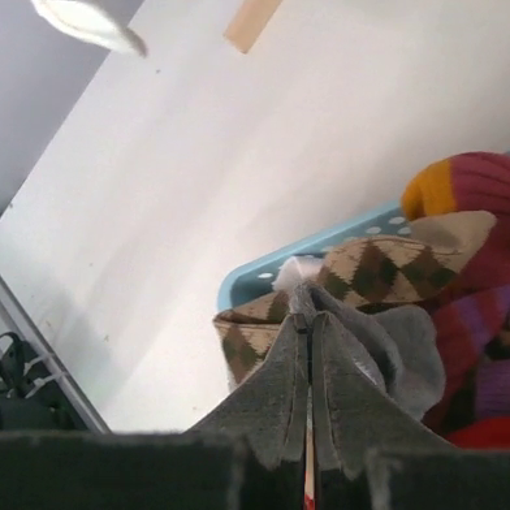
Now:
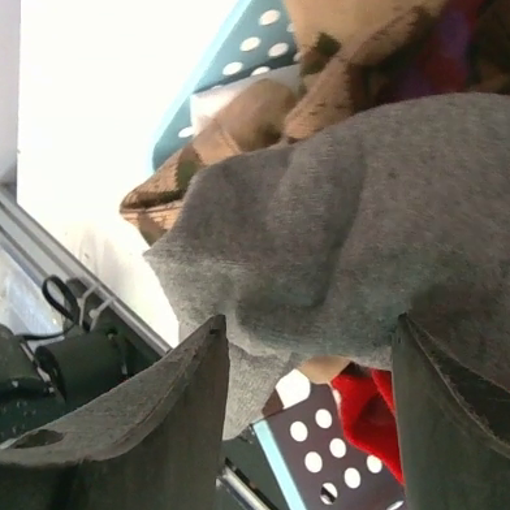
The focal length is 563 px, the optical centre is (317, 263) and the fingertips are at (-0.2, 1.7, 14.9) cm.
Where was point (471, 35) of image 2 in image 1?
out of view
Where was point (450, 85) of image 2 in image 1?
[492, 325]
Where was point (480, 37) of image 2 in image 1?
out of view
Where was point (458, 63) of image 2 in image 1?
[501, 313]
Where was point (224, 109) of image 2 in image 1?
[315, 274]
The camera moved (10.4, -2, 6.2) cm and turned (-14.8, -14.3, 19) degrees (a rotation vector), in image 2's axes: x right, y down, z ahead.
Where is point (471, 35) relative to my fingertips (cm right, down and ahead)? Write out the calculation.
Same point in image 1: out of view, so can't triangulate
Estimated depth ≈ 17.6 cm
Right of the camera = (x - centre x) × depth / focal length = (471 - 317) × 17.6 / 563 = 4.8 cm
Down from the camera = (y - centre y) × depth / focal length = (35 - 263) × 17.6 / 563 = -7.1 cm
From the fingertips = (right, down, depth) - fingertips = (4.8, -7.1, 17.6) - (-0.2, 1.7, 14.9) = (5.0, -8.8, 2.7) cm
Between the fingers? no
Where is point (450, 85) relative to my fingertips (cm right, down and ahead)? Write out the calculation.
Same point in image 1: (492, 325)
Lens distortion: small
Corrected for the turn = (492, 325) rotated by (14.8, 14.3, -19) degrees = (653, 84)
Parallax in x = 653 - 450 = 203 px
Pixels from centre = 653 - 317 = 336 px
Depth = (focal length × move right - pixels from centre × move ahead) / parallax = (563 × 10.4 - 336 × 6.2) / 203 = (5855.2 - 2083.2) / 203 = 3772 / 203 = 18.6 cm
Right of the camera = (x - centre x) × depth / focal length = (450 - 317) × 18.6 / 563 = 4.4 cm
Down from the camera = (y - centre y) × depth / focal length = (85 - 263) × 18.6 / 563 = -5.9 cm
From the fingertips = (right, down, depth) - fingertips = (4.4, -5.9, 18.6) - (-0.2, 1.7, 14.9) = (4.6, -7.6, 3.7) cm
Between the fingers? no
